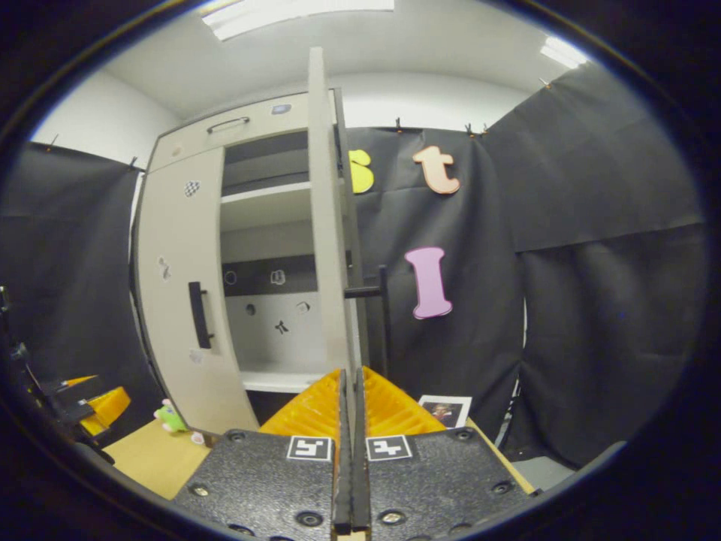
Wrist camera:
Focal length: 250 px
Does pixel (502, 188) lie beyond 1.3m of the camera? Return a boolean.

False

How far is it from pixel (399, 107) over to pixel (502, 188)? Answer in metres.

0.731m.

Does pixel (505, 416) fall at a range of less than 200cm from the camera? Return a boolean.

True

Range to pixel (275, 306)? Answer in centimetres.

69.6cm.

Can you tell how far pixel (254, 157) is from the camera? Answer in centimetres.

49.2cm.

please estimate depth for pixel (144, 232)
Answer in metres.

0.394m.

